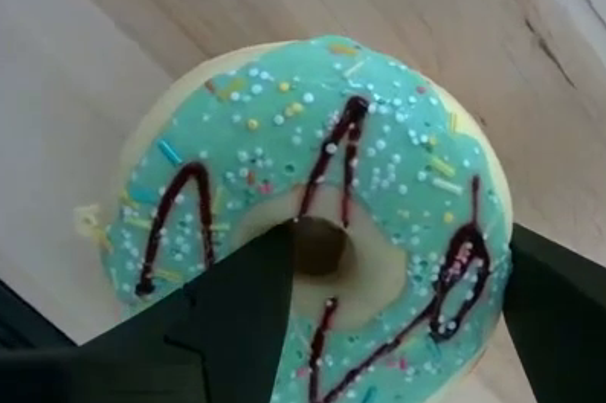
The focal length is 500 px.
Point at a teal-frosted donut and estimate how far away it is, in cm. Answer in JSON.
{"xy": [313, 118], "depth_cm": 8.2}
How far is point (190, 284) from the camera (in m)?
0.076
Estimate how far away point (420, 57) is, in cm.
10.7
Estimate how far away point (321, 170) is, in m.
0.084
